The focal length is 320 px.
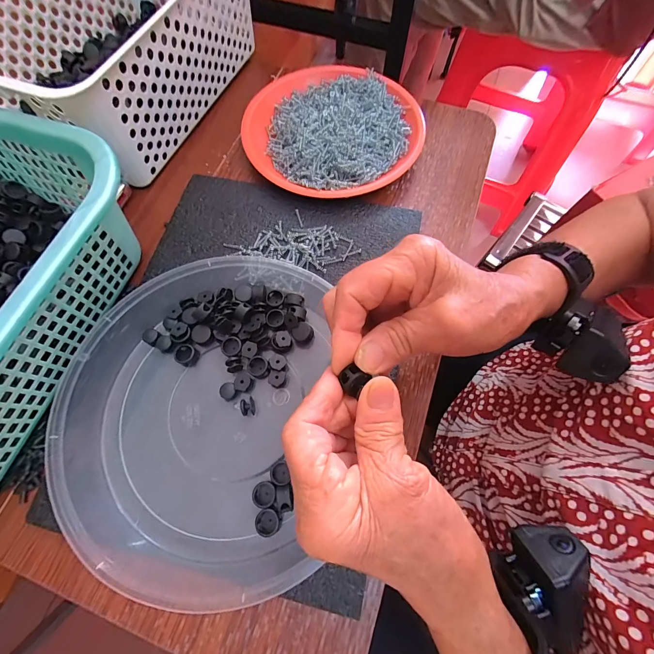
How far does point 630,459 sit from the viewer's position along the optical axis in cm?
19.4

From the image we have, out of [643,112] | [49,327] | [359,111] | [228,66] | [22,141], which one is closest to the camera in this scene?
[49,327]

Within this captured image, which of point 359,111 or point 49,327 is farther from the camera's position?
point 359,111

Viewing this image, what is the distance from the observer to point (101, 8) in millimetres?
396

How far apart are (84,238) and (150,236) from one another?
0.333 ft

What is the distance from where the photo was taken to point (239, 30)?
1.256ft

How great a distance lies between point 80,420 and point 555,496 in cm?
36.4

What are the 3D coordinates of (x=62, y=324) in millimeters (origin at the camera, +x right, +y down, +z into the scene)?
(-199, -2, 242)

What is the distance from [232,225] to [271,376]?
16.6 cm

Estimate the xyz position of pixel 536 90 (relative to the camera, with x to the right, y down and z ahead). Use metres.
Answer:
(0.565, -0.639, 0.867)

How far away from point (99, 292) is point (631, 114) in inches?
52.04

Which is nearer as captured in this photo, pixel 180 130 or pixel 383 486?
pixel 383 486

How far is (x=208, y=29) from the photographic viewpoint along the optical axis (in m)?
0.33

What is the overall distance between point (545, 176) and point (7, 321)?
1.05m

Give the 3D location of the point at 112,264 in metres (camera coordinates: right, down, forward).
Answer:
(-0.182, -0.053, 0.272)

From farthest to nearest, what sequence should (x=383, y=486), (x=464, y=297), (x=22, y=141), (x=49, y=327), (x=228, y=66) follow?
1. (x=228, y=66)
2. (x=22, y=141)
3. (x=49, y=327)
4. (x=464, y=297)
5. (x=383, y=486)

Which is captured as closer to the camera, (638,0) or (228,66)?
(228,66)

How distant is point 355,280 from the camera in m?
0.17

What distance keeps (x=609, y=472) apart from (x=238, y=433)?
25.1 cm

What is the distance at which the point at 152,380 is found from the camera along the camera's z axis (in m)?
0.27

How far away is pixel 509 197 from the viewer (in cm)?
83.4

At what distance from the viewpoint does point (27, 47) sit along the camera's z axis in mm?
349

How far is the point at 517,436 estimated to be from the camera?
270 mm
